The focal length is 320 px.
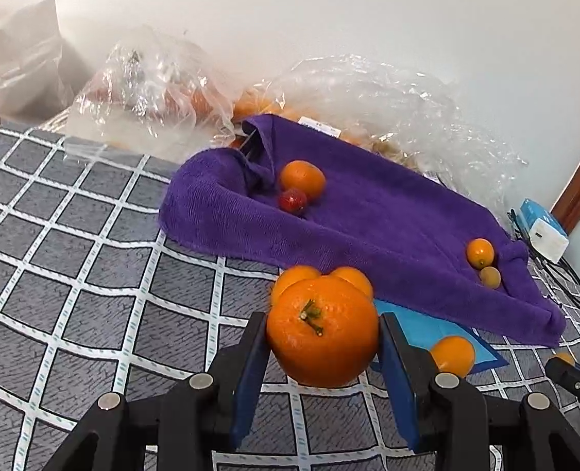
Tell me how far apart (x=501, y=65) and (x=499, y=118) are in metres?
0.105

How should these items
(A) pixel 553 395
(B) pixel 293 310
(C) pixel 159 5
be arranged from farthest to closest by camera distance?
(C) pixel 159 5, (A) pixel 553 395, (B) pixel 293 310

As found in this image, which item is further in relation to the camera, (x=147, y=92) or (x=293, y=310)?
(x=147, y=92)

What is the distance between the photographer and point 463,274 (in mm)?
279

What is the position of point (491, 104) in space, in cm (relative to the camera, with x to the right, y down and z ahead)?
(36.0, -24.4, 45.7)

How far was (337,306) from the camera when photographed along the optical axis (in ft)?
0.335

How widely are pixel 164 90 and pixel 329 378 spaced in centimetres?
31.4

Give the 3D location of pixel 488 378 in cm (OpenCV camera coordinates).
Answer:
(14.7, 10.9, 18.8)

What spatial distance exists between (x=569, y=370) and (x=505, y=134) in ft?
1.632

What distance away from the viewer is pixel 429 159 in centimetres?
41.2

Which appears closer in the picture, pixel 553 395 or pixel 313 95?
pixel 553 395

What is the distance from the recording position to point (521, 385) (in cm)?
18.8

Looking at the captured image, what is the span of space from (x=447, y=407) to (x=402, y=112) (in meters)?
0.458

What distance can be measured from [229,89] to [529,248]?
51.8cm

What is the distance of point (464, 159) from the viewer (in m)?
0.438

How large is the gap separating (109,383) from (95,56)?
0.542 m

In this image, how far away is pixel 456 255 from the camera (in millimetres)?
306

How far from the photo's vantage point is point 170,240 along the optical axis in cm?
19.7

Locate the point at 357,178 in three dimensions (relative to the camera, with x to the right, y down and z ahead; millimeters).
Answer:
(80, -69, 369)

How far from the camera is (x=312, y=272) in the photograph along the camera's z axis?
18.3 centimetres

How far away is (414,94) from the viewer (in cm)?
35.4

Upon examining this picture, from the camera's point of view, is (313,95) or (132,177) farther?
(313,95)

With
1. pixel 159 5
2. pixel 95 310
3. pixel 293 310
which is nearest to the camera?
pixel 293 310
